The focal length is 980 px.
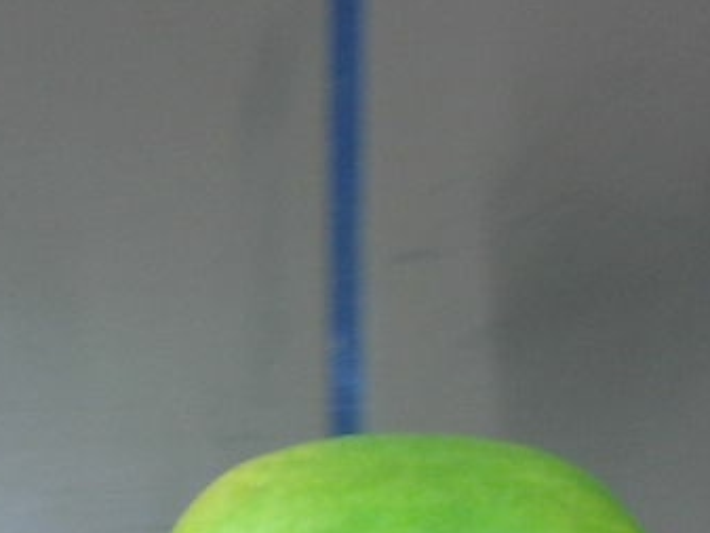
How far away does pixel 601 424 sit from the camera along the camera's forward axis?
28.6 cm

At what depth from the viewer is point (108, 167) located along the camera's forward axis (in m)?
0.284

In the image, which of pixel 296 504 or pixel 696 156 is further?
pixel 696 156

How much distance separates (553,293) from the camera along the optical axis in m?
0.285

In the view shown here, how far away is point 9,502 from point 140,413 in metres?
0.047

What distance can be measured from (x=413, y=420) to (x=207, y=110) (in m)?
0.107

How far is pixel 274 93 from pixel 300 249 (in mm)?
45

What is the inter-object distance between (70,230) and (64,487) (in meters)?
0.076

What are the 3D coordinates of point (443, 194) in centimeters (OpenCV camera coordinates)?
(2.5, -2.0, 28.5)

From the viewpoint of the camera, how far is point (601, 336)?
11.23 inches

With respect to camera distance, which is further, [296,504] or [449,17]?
[449,17]

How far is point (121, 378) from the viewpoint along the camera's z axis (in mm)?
284

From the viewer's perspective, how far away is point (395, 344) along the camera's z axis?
285 mm

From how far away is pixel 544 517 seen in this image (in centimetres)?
15.4

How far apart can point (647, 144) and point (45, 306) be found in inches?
7.08

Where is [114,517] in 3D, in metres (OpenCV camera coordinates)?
(-0.071, 0.074, 0.284)

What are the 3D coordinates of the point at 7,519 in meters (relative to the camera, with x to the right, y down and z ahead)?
(-0.103, 0.075, 0.284)

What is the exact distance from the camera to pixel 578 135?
11.21 inches

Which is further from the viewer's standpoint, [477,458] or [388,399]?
[388,399]

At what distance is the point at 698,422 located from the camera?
28.6cm

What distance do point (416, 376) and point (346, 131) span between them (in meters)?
0.073
